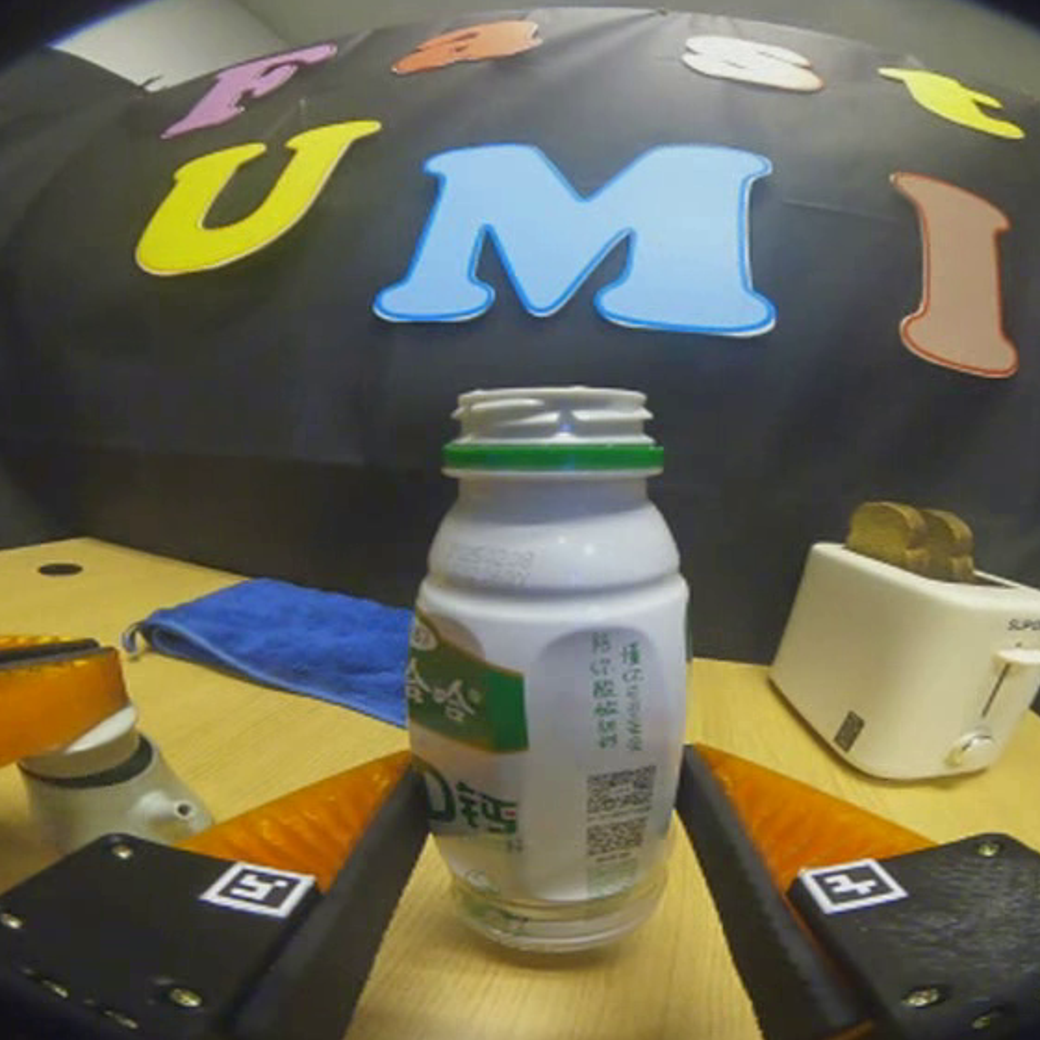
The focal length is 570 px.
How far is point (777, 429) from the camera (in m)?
0.431
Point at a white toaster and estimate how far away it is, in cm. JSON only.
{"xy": [914, 655], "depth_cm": 25.5}
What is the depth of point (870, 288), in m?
0.366
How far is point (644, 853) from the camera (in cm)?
11.5
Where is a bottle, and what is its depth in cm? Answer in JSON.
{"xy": [553, 596], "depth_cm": 9.5}
